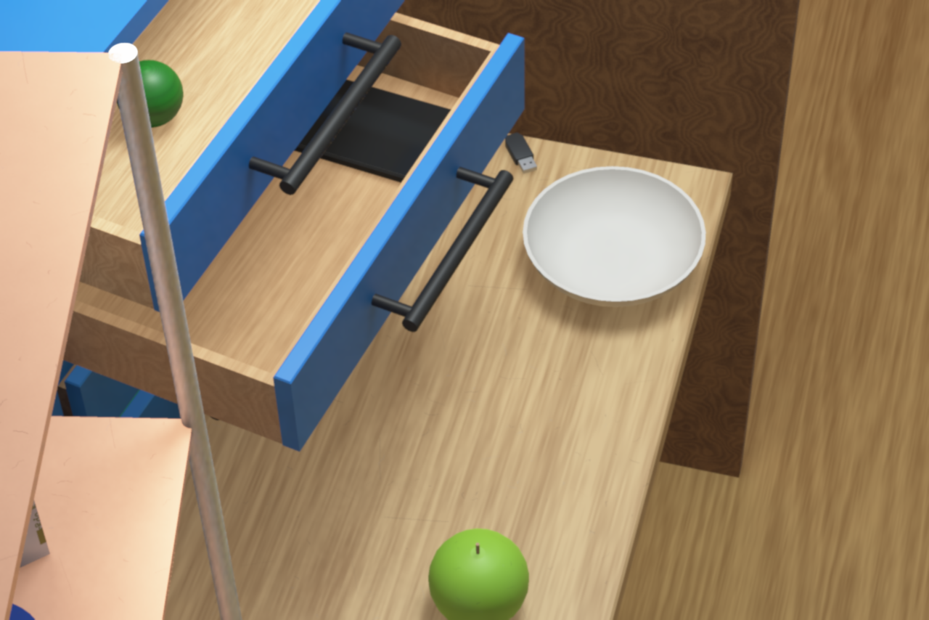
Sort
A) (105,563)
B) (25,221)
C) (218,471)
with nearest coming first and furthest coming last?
(25,221)
(105,563)
(218,471)

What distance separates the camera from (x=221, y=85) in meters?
1.426

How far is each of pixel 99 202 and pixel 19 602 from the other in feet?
0.958

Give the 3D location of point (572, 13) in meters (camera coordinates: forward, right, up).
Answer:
(2.070, 0.102, 0.280)

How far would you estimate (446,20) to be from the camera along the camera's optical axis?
212.1 centimetres

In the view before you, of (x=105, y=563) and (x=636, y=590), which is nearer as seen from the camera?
(x=105, y=563)

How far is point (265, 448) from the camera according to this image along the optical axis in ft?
5.238

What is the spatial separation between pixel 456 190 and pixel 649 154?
756 mm

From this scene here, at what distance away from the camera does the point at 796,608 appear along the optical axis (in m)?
2.427

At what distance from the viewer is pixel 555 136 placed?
7.222ft

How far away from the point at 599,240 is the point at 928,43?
1433mm

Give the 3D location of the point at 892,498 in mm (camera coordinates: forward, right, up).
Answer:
(2520, 491, -216)

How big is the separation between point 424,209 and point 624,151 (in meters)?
0.806

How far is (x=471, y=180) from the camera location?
4.733 ft

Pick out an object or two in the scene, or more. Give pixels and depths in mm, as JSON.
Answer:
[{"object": "bowl", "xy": [614, 236], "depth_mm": 1718}]

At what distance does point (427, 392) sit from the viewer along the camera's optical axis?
1627mm

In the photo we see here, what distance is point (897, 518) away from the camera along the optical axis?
2.501 m

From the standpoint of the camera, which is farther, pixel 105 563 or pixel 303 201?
pixel 303 201
